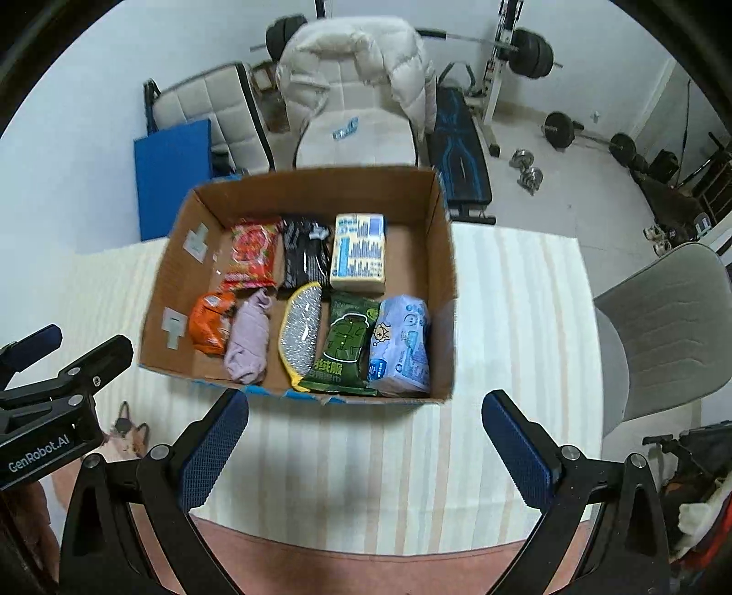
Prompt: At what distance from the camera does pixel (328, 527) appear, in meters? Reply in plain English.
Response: 0.267 metres, roughly.

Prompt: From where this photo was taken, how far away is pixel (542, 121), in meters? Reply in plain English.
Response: Looks like 1.426 metres.

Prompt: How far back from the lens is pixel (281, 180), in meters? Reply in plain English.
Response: Maybe 0.317 metres.

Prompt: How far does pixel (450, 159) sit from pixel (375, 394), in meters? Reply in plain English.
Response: It's about 1.238 metres.

